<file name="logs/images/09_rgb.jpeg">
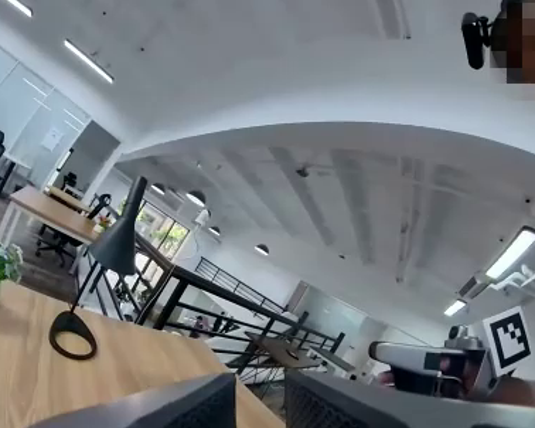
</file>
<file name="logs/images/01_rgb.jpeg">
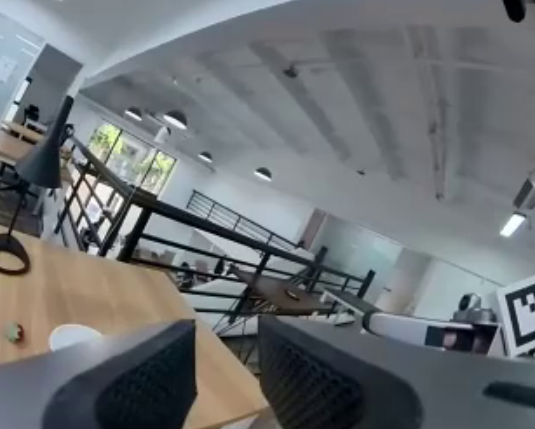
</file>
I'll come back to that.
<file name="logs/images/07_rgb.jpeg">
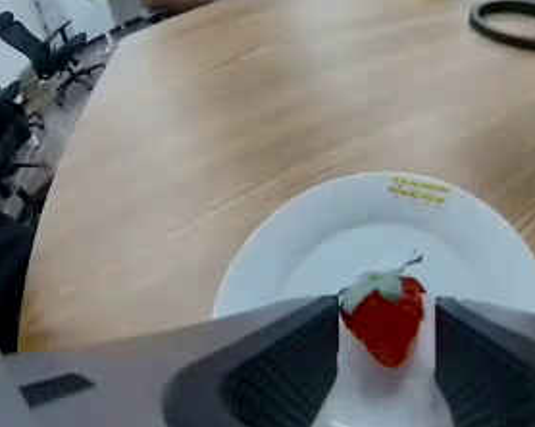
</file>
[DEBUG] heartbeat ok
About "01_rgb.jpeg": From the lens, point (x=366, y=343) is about 0.3 ft away.
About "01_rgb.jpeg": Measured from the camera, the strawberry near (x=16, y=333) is 1.2 ft away.
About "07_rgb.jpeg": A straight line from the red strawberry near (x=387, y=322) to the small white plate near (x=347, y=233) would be 0.2 ft long.
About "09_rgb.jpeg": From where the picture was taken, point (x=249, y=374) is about 7.4 ft away.
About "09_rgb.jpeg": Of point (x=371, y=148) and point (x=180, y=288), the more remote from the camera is point (x=180, y=288).
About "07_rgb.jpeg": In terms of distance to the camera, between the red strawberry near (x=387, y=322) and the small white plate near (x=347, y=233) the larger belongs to the small white plate.
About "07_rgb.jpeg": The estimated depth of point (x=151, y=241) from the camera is 0.7 ft.
